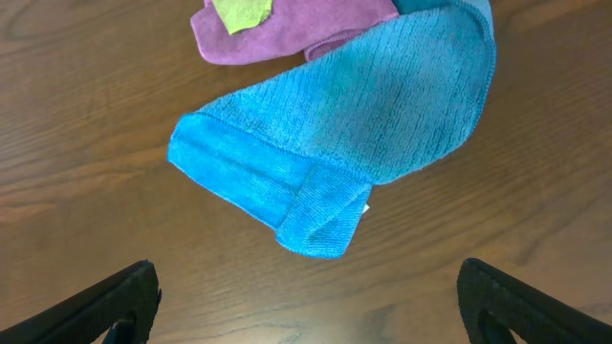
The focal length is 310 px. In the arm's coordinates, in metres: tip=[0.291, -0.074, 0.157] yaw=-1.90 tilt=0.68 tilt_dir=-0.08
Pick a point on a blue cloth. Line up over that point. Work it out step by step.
Blue cloth: pixel (328, 130)
Going straight down, the gripper lands at: (343, 259)
Gap right in the picture ≈ -0.009 m
Gap up in the picture ≈ 0.106 m
Picture right, in the arm's axes = (cos(yaw), sin(yaw)) = (cos(-1.90), sin(-1.90)) = (-0.323, -0.946)
Picture up, in the arm's axes = (-sin(yaw), cos(yaw)) = (0.946, -0.323)
Move = gap right * picture right + gap up * picture up = -0.009 * (-0.323, -0.946) + 0.106 * (0.946, -0.323) = (0.103, -0.026) m
New position = tip + move = (0.291, -0.074) + (0.103, -0.026) = (0.394, -0.100) m
Length of the move = sqrt(0.103^2 + (-0.026)^2) = 0.106 m
Lined up before moving (within 0.02 m)? 0.106 >= 0.02, so no
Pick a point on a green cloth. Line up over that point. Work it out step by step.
Green cloth: pixel (236, 22)
Going straight down, the gripper lands at: (343, 259)
Gap right in the picture ≈ -0.085 m
Gap up in the picture ≈ 0.200 m
Picture right, in the arm's axes = (cos(yaw), sin(yaw)) = (cos(-1.90), sin(-1.90)) = (-0.323, -0.946)
Picture up, in the arm's axes = (-sin(yaw), cos(yaw)) = (0.946, -0.323)
Move = gap right * picture right + gap up * picture up = -0.085 * (-0.323, -0.946) + 0.200 * (0.946, -0.323) = (0.217, 0.016) m
New position = tip + move = (0.291, -0.074) + (0.217, 0.016) = (0.508, -0.058) m
Length of the move = sqrt(0.217^2 + 0.016^2) = 0.218 m
Lined up before moving (within 0.02 m)? 0.218 >= 0.02, so no
